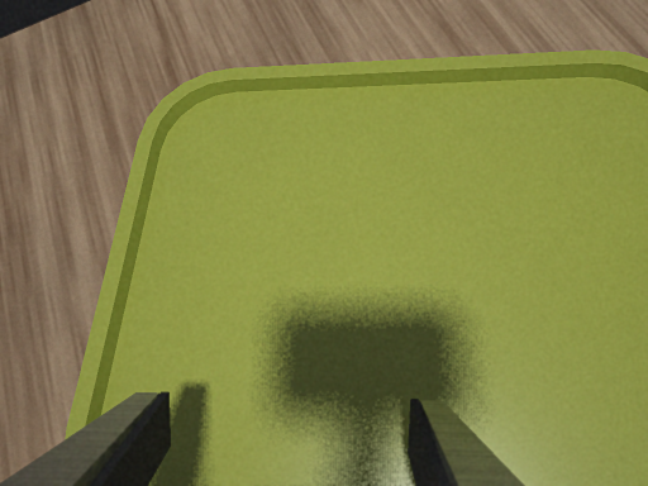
From the fingertips, the distance to point (9, 436) comes to 11 cm.
In the end effector's own frame, reaching the tray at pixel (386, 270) takes a move of 3 cm to the right, 3 cm up and 5 cm forward.
For the TCP to aim directly at point (373, 218), the required in-plane correction is 3 cm to the right and 5 cm up.
The lateral and vertical move bringing the gripper in line with point (399, 252) is 3 cm to the right and 4 cm up.
